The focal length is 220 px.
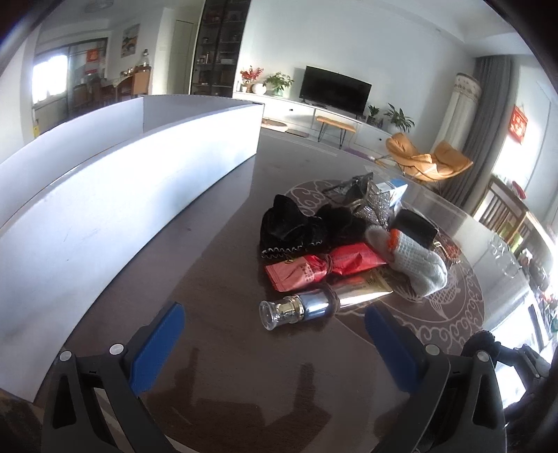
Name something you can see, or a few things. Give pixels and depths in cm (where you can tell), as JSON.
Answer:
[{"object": "white knit glove", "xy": [415, 265], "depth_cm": 19.1}, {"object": "black velvet bow", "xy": [296, 228], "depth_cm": 18.4}, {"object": "long white box", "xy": [114, 181], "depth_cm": 11.8}, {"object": "clear cap", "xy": [270, 315]}, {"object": "red packet", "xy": [324, 268], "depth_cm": 17.1}]

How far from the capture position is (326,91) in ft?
7.468

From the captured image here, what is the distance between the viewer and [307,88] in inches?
91.48

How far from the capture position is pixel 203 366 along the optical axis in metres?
0.120

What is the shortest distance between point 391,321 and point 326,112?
291.2 cm

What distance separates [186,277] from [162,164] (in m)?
0.101

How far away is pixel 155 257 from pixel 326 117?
2816mm

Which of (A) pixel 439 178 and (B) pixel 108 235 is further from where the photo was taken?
(A) pixel 439 178

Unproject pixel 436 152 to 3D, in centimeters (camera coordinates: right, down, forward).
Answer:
(185.6, -102.5, 175.8)

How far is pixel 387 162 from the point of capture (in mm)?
2001

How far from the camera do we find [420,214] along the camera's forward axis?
355 mm

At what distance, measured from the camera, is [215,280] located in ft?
0.566

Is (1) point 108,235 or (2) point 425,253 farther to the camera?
(2) point 425,253

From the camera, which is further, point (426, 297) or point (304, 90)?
point (304, 90)

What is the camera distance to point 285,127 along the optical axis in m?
2.484

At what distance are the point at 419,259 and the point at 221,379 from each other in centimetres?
21.3

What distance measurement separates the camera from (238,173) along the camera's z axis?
0.317 m

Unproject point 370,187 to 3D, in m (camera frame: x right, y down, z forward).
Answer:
(0.102, -0.057, 0.206)
